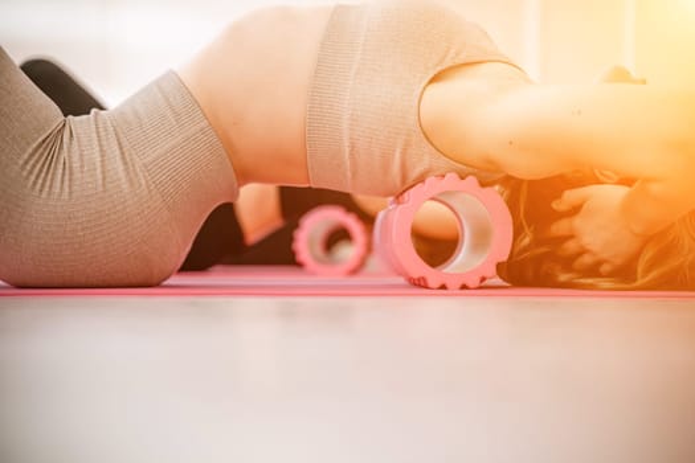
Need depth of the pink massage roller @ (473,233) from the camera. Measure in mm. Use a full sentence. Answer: From the viewpoint of this photo, the pink massage roller @ (473,233) is 1388 mm away.
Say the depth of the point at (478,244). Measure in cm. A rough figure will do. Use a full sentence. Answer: The estimated depth of the point at (478,244) from the camera is 138 cm.
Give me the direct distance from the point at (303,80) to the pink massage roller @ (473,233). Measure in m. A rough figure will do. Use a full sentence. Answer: In the real scene, the point at (303,80) and the pink massage roller @ (473,233) are separated by 0.32 m, point to point.
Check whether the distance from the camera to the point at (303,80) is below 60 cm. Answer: No
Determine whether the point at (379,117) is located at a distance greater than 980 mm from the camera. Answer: Yes
